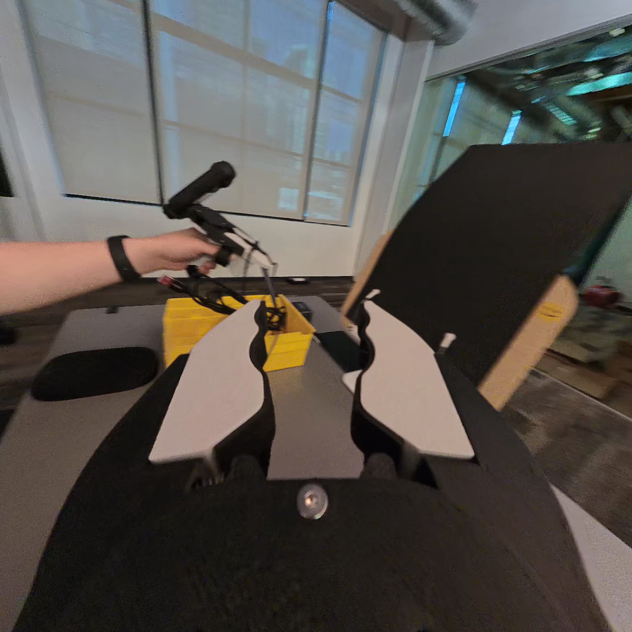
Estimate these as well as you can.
Q1. What's the camera's distance to the spot at pixel (457, 336), in centimetres? No need to be exact. Write numbers in words.
A1. Forty centimetres

Q2. What's the camera's distance to the spot at pixel (358, 52), in centimetres? No need to be exact. Write numbers in words.
A2. Two hundred eighty-four centimetres

Q3. What's the camera's distance to the spot at pixel (472, 15), in centimetres? No need to be exact. Write numbers in words.
A3. Two hundred forty-three centimetres

Q4. What's the camera's distance to the spot at pixel (351, 84), in centimetres? No need to be exact. Write numbers in words.
A4. Two hundred ninety-four centimetres

Q5. What's the camera's distance to the spot at pixel (34, 350), in centimetres? No need to be exact. Write numbers in words.
A5. One hundred fifty-eight centimetres

Q6. What's the camera's distance to the spot at pixel (98, 19), in centimetres? No need to be exact. Write numbers in words.
A6. One hundred ninety-two centimetres

Q7. Report the depth value at the spot at pixel (483, 33). (Unit: centimetres) No need to be exact. Write numbers in words.
A7. Two hundred thirty-seven centimetres

